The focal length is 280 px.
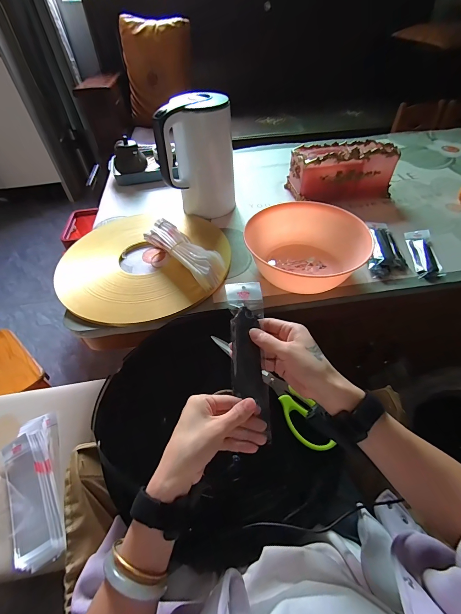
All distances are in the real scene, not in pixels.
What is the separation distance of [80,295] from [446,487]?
0.624 metres

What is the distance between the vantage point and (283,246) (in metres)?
0.643

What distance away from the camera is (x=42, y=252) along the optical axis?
1.625m

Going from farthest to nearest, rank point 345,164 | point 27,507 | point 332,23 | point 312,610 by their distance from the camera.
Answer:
point 332,23
point 345,164
point 27,507
point 312,610

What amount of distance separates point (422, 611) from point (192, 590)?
0.856ft

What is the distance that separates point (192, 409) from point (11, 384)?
28.71 inches

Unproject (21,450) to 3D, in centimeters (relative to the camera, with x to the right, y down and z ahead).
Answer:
(-40.3, 27.8, 54.9)

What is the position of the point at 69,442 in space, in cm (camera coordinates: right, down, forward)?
(-33.2, 27.9, 58.5)

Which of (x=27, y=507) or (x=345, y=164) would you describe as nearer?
(x=27, y=507)

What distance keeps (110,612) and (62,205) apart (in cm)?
232.1

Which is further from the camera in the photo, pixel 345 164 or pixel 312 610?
pixel 345 164

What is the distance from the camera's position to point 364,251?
0.567m

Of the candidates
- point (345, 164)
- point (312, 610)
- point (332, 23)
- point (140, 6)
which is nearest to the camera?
point (312, 610)

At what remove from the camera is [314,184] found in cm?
76.0

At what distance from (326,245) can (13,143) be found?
6.805 ft

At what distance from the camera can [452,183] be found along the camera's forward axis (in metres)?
0.822

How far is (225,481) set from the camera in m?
0.402

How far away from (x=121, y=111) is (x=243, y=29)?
0.895 m

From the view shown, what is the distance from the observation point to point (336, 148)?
789 millimetres

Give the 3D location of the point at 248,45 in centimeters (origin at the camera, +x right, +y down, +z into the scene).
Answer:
(10.8, -158.2, 171.5)

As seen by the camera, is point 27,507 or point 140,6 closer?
point 27,507

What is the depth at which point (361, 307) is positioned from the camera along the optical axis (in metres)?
0.766

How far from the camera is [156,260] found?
658mm
